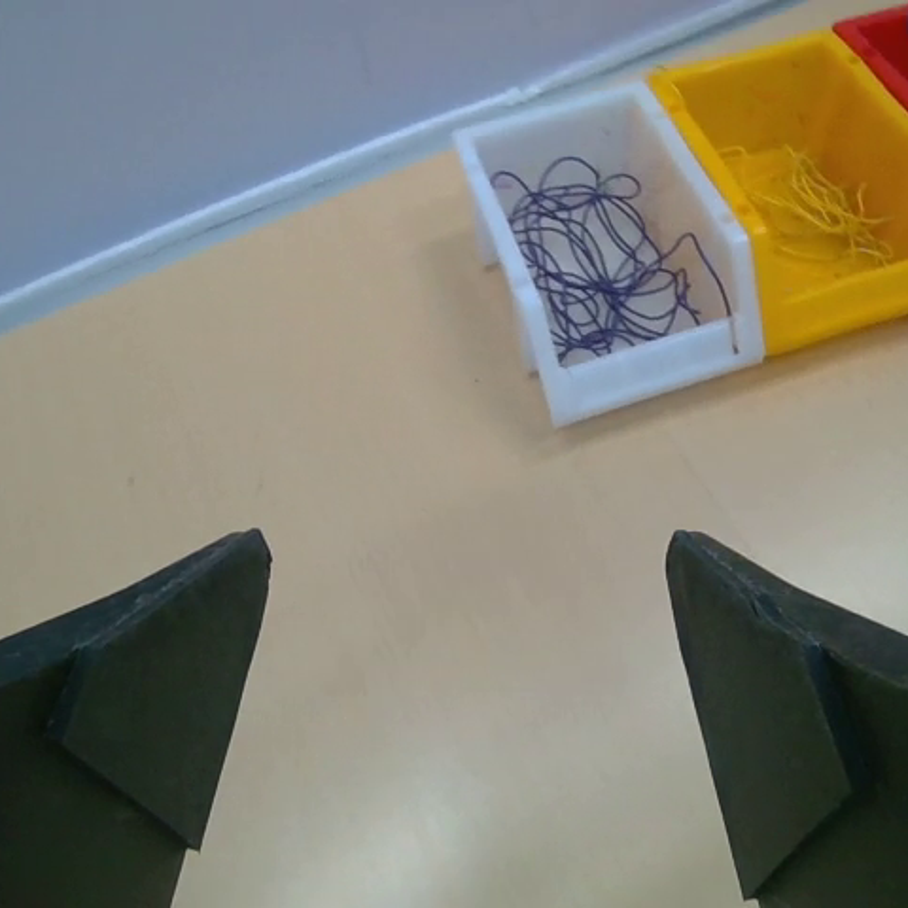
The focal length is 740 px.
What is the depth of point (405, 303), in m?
0.474
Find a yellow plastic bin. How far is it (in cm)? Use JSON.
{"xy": [799, 99], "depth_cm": 47.7}
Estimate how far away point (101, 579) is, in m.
0.403
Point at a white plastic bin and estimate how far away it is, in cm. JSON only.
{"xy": [617, 127], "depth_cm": 46.4}
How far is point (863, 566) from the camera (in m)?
0.366
